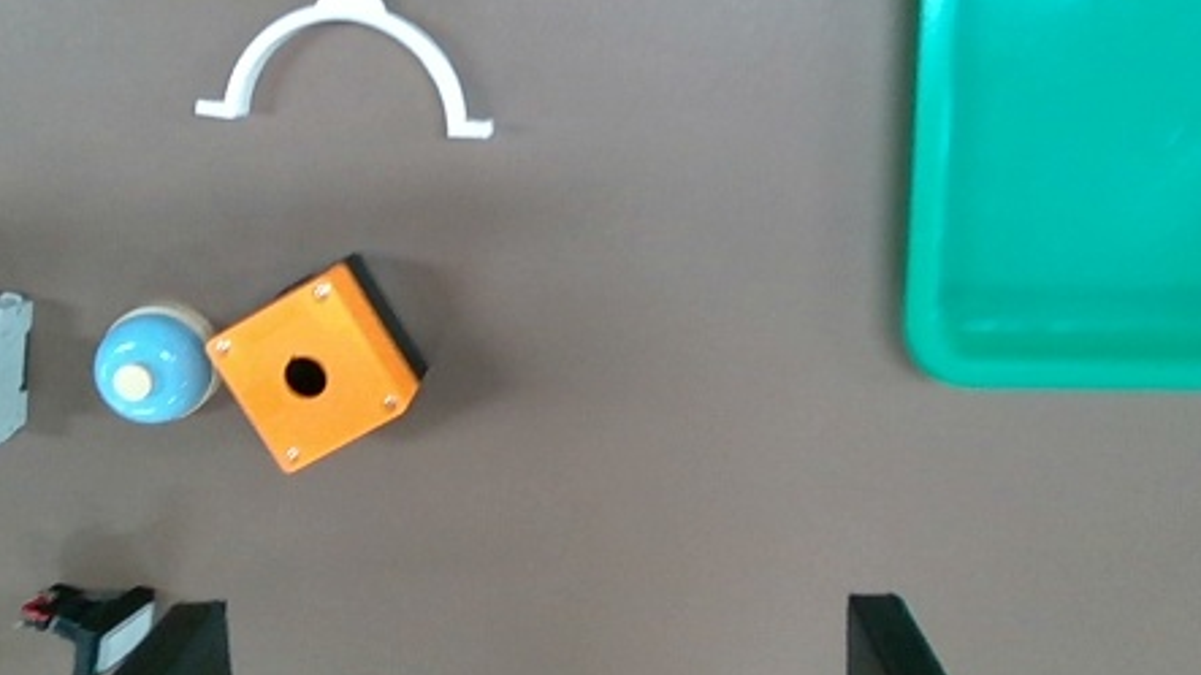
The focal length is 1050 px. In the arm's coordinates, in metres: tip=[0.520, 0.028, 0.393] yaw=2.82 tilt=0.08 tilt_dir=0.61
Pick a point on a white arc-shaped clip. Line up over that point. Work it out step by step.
White arc-shaped clip: pixel (345, 1)
Going straight down, the gripper lands at: (614, 214)
Error right in the image ~ -0.133 m
Error up in the image ~ 0.113 m
Image right, in the arm's axes = (cos(yaw), sin(yaw)) = (cos(2.82), sin(2.82)) = (-0.949, 0.316)
Image up, in the arm's axes = (-sin(yaw), cos(yaw)) = (-0.316, -0.949)
Move = error right * image right + error up * image up = -0.133 * (-0.949, 0.316) + 0.113 * (-0.316, -0.949) = (0.091, -0.149) m
Target = tip + move = (0.520, 0.028) + (0.091, -0.149) = (0.611, -0.121) m
Distance to move = sqrt(0.091**2 + (-0.149)**2) = 0.175 m
Already lined up (within 0.02 m)? 0.175 >= 0.02, so no
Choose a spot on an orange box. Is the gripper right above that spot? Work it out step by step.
Orange box: pixel (321, 367)
Going straight down, the gripper lands at: (614, 214)
Error right in the image ~ -0.146 m
Error up in the image ~ -0.068 m
Image right, in the arm's axes = (cos(yaw), sin(yaw)) = (cos(2.82), sin(2.82)) = (-0.949, 0.316)
Image up, in the arm's axes = (-sin(yaw), cos(yaw)) = (-0.316, -0.949)
Move = error right * image right + error up * image up = -0.146 * (-0.949, 0.316) + (-0.068) * (-0.316, -0.949) = (0.160, 0.018) m
Target = tip + move = (0.520, 0.028) + (0.160, 0.018) = (0.680, 0.046) m
Distance to move = sqrt(0.160**2 + 0.018**2) = 0.161 m
Lined up (within 0.02 m)? 0.161 >= 0.02, so no
